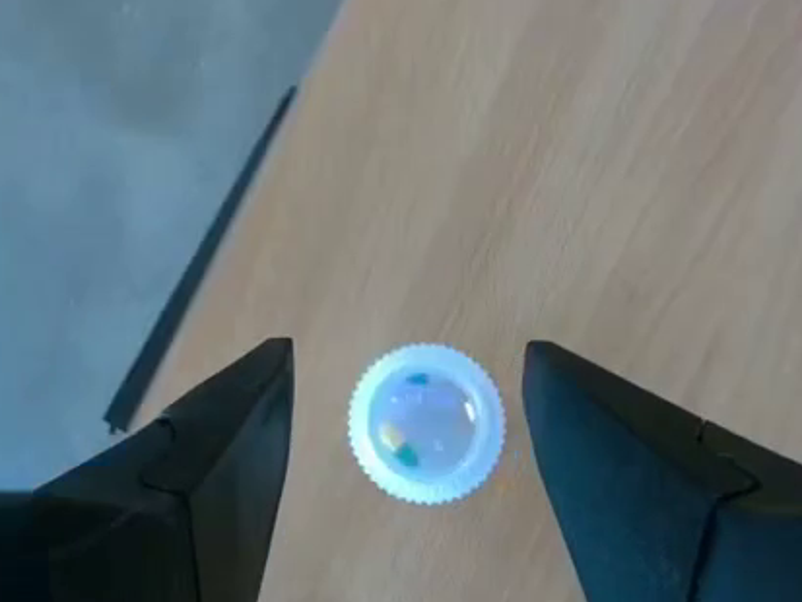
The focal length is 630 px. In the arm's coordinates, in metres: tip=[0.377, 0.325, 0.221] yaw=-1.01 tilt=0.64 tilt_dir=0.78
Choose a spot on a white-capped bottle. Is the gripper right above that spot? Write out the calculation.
White-capped bottle: pixel (424, 422)
Spot straight below the gripper: (442, 397)
Error right in the image ≈ -0.006 m
Error up in the image ≈ -0.007 m
Image right, in the arm's axes = (cos(yaw), sin(yaw)) = (cos(-1.01), sin(-1.01)) = (0.532, -0.847)
Image up, in the arm's axes = (-sin(yaw), cos(yaw)) = (0.847, 0.532)
Move = error right * image right + error up * image up = -0.006 * (0.532, -0.847) + (-0.007) * (0.847, 0.532) = (-0.009, 0.001) m
New position = tip + move = (0.377, 0.325) + (-0.009, 0.001) = (0.368, 0.326) m
Length of the move = sqrt((-0.009)^2 + 0.001^2) = 0.009 m
Lined up (within 0.02 m)? 0.009 < 0.02, so yes
